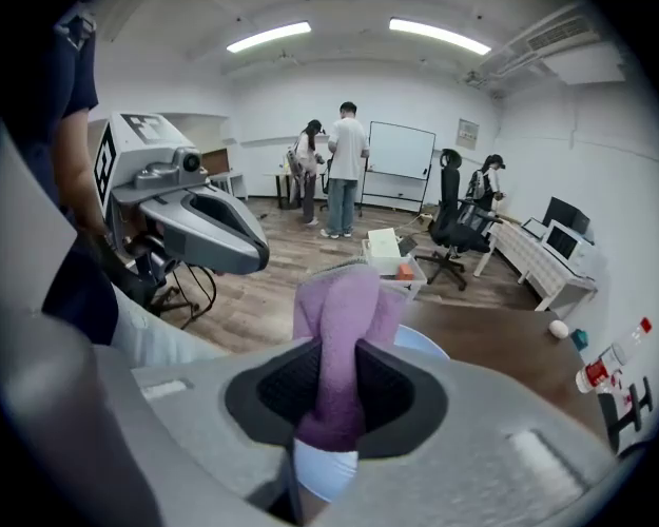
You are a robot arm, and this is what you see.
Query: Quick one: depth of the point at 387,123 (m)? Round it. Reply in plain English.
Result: Somewhere near 2.2 m.
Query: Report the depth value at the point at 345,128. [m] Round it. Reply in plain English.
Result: The depth is 1.4 m.
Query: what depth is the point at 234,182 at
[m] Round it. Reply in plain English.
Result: Around 3.7 m.
